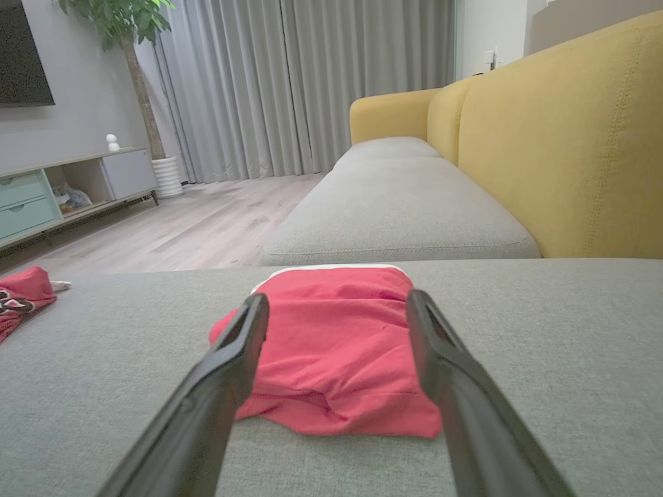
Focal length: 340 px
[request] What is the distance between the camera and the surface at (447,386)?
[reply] about 7.4 cm
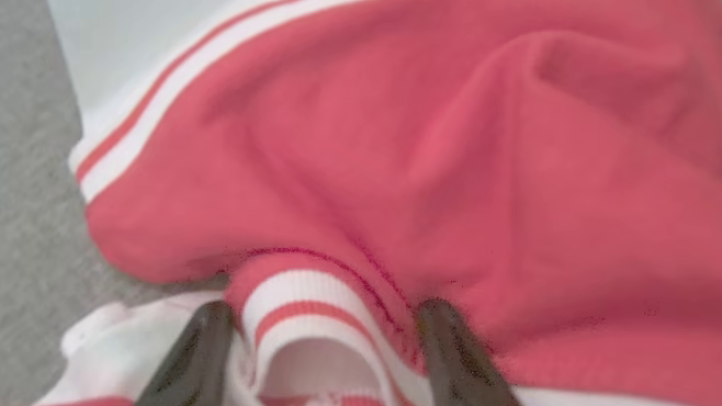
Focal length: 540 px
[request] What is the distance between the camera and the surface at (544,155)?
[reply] about 9.7 cm
